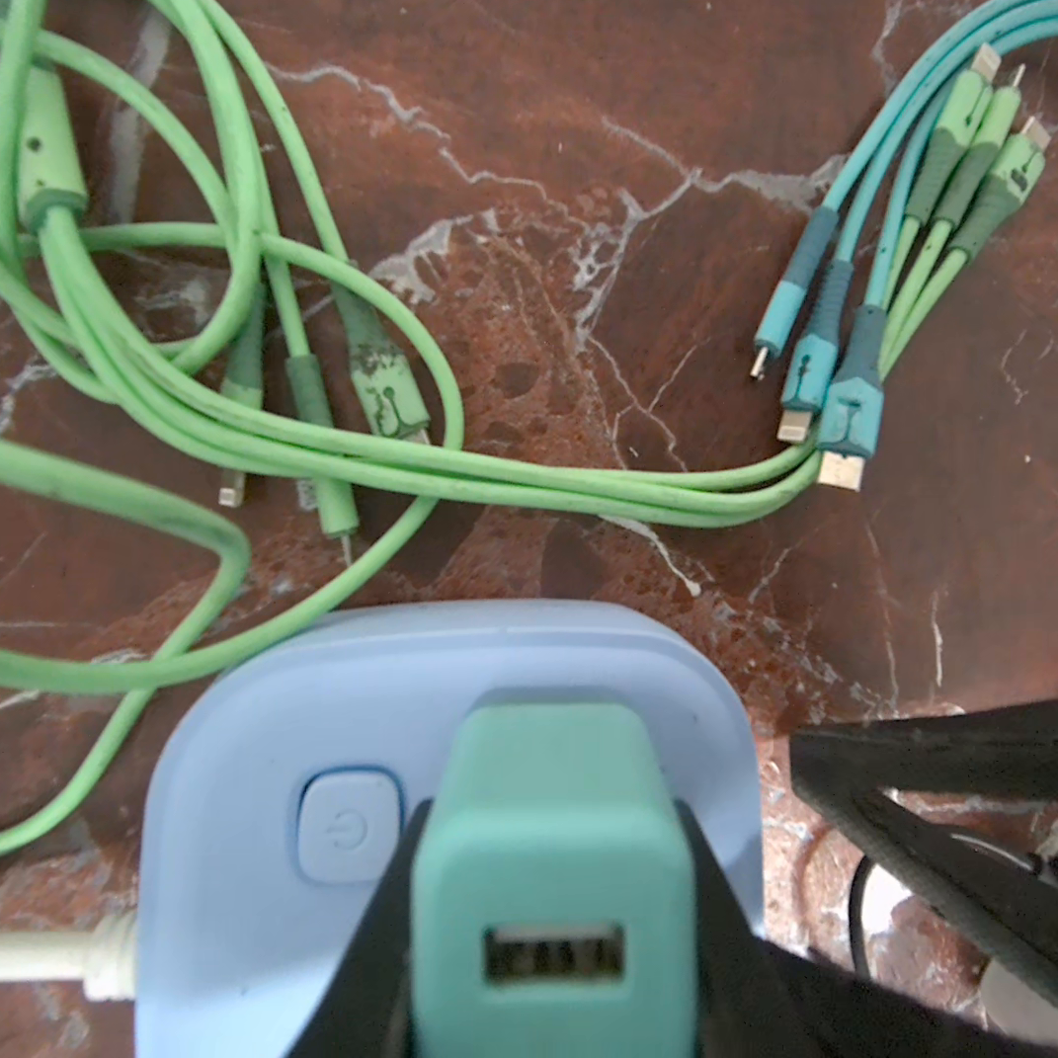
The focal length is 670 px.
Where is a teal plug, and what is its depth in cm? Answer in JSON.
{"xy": [544, 755], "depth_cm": 7.7}
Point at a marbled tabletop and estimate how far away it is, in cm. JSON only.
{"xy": [596, 78], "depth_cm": 14.0}
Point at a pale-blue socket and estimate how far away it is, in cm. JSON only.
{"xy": [255, 693], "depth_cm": 9.9}
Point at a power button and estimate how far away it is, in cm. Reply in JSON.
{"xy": [352, 827], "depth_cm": 10.0}
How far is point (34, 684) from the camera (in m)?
0.117
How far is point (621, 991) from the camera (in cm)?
6.1
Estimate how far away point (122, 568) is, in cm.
12.3
